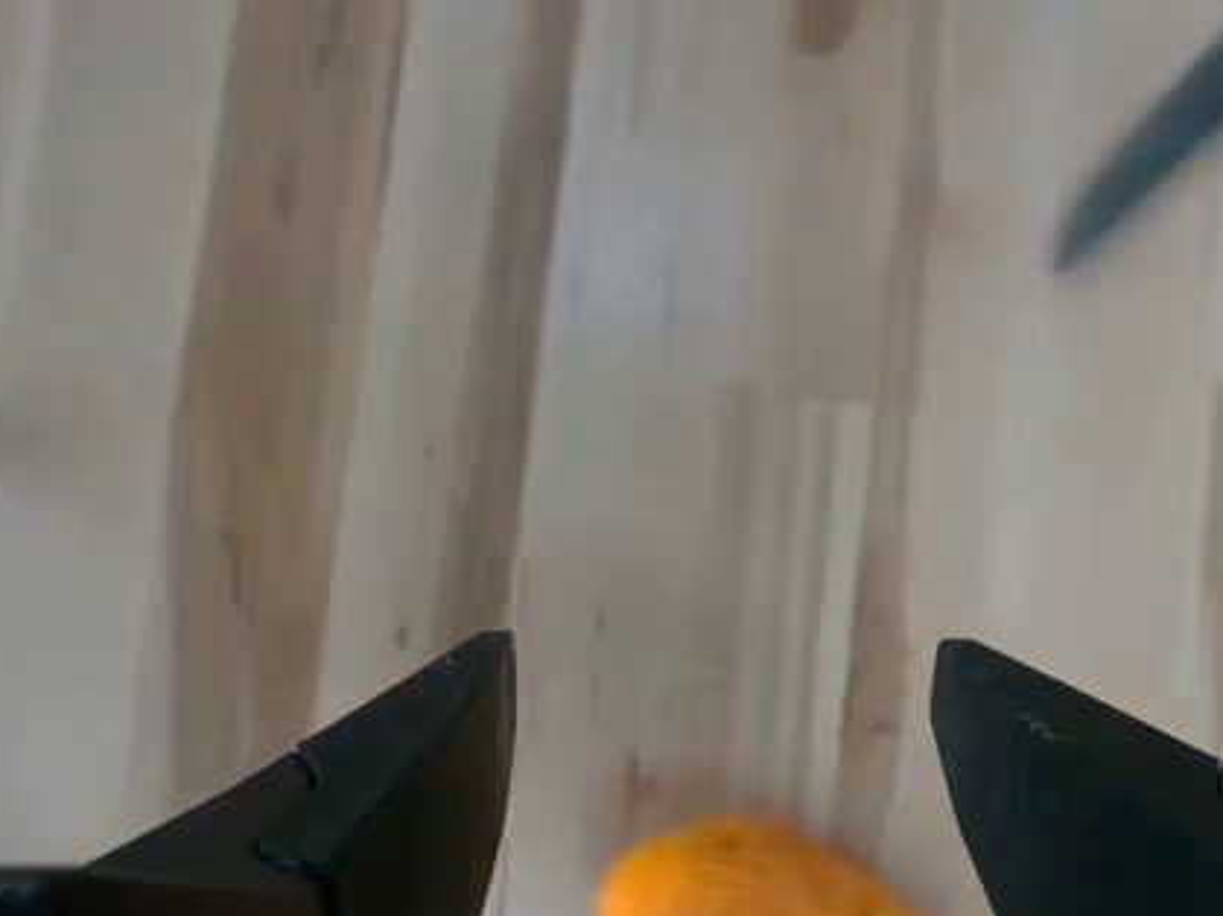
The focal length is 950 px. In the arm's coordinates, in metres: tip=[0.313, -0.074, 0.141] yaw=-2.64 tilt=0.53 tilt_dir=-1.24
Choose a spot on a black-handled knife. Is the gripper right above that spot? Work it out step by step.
Black-handled knife: pixel (1174, 129)
Going straight down, the gripper lands at: (628, 699)
Gap right in the image ≈ 0.146 m
Gap up in the image ≈ 0.152 m
Image right, in the arm's axes = (cos(yaw), sin(yaw)) = (cos(-2.64), sin(-2.64)) = (-0.877, -0.481)
Image up, in the arm's axes = (-sin(yaw), cos(yaw)) = (0.481, -0.877)
Move = gap right · image right + gap up · image up = 0.146 · (-0.877, -0.481) + 0.152 · (0.481, -0.877) = (-0.055, -0.204) m
Target = tip + move = (0.313, -0.074) + (-0.055, -0.204) = (0.258, -0.278) m
Distance to move = √((-0.055)² + (-0.204)²) = 0.211 m
Lined up (within 0.02 m)? 0.211 ≥ 0.02, so no
